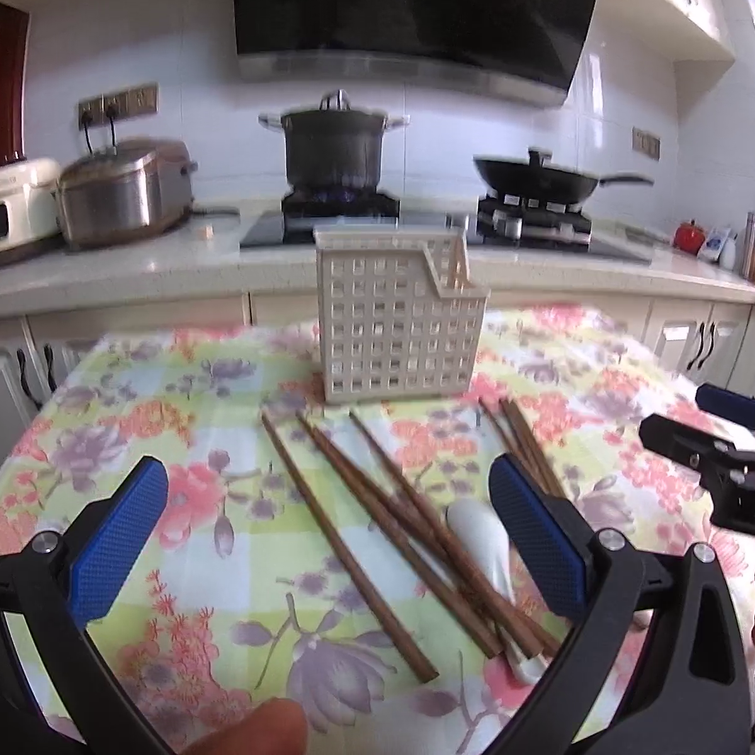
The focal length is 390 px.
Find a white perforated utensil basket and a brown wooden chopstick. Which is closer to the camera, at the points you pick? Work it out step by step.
White perforated utensil basket: at (402, 310), depth ~ 31.9 cm
Brown wooden chopstick: at (391, 625), depth ~ 16.6 cm
Compare the depths: 16.6 < 31.9
Answer: brown wooden chopstick
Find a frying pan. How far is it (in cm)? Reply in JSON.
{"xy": [538, 182], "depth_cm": 64.8}
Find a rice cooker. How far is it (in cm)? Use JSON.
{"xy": [14, 196], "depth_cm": 57.5}
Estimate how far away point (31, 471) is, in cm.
25.6
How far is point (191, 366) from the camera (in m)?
0.427
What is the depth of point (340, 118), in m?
0.590
